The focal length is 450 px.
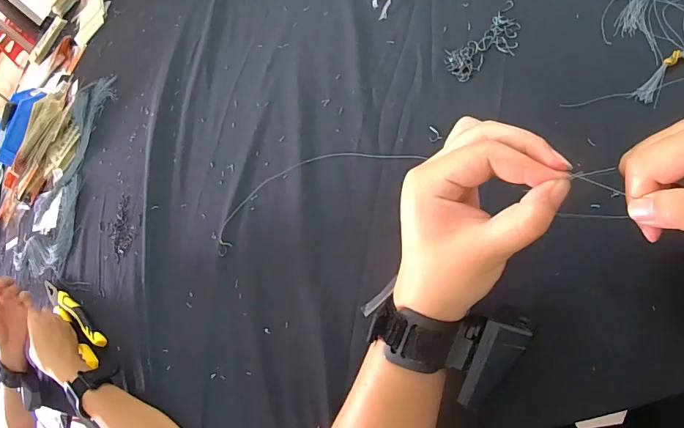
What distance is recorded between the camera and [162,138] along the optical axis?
55.5 cm

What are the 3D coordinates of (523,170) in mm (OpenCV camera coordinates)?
(93, -22, 217)

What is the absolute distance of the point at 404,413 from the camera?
0.260m

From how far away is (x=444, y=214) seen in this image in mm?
235

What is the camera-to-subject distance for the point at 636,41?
31.6 centimetres

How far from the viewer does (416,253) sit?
25.1cm

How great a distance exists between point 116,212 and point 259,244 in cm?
27.0

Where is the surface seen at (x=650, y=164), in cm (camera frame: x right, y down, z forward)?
(15.3, -2.2, 18.5)

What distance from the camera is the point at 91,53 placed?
0.787 metres

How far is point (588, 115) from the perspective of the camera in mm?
322

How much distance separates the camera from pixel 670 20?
11.92 inches

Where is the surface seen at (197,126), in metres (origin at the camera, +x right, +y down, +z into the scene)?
(-0.183, -0.101, 0.528)

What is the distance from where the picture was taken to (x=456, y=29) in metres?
0.405
